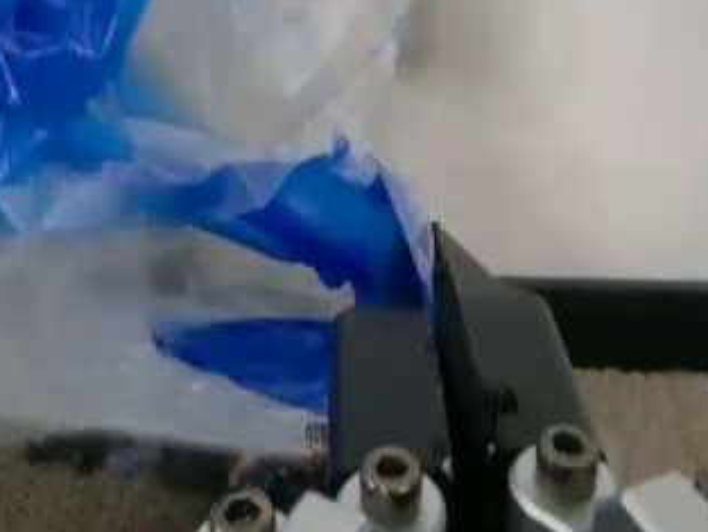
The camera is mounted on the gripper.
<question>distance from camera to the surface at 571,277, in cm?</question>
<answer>47.4</answer>
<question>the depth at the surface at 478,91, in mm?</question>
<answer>460</answer>
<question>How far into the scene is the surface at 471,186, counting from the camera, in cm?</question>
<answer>47.9</answer>
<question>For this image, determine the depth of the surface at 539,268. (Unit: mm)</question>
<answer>479</answer>
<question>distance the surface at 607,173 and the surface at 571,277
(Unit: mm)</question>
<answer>56</answer>
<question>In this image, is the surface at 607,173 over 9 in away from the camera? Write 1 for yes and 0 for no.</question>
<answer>1</answer>
